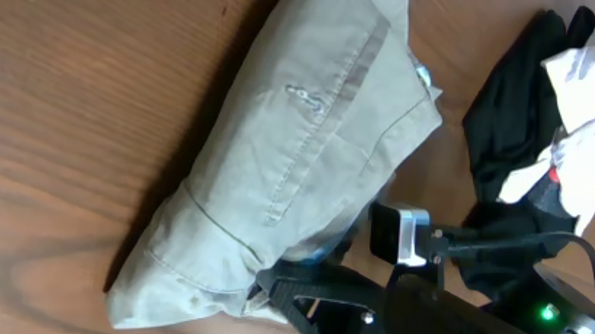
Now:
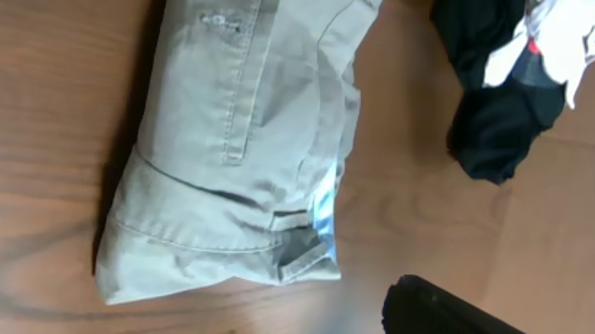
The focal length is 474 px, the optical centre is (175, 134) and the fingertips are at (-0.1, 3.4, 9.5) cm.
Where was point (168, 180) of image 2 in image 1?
[216, 229]
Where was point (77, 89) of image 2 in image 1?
[137, 112]
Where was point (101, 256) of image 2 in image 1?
[122, 280]
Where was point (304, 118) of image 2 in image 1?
[335, 197]
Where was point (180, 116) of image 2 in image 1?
[243, 172]
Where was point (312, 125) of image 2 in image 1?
[337, 204]
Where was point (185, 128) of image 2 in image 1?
[244, 184]
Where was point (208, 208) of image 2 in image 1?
[240, 261]
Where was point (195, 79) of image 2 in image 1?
[265, 141]
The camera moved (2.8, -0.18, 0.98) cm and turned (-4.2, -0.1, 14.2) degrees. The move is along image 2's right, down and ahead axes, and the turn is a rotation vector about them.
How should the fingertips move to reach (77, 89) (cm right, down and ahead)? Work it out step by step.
Match in image 1: (137, 112)
Lens distortion: small
With the camera's turn undone = (137, 112) rotated by (4.2, 0.1, -14.2) degrees = (129, 87)
Parallax in x = 129 − 77 = 52 px
Pixels from centre = 129 − 175 = -46 px
Depth = (focal length × move right − pixels from centre × move ahead) ÷ parallax = (474 × 2.8 − (-46) × 0.98) ÷ 52 = (1327.2 − (-45.08)) ÷ 52 = 1372.28 ÷ 52 = 26.4 cm
Right of the camera = (x − centre x) × depth ÷ focal length = (77 − 175) × 26.4 ÷ 474 = -5.5 cm
Down from the camera = (y − centre y) × depth ÷ focal length = (89 − 134) × 26.4 ÷ 474 = -2.5 cm
From the fingertips = (right, down, depth) − fingertips = (-5.5, -2.5, 26.4) − (-0.1, 3.4, 9.5) = (-5.4, -5.9, 16.9) cm
Would closing now pinch that exact spot? no
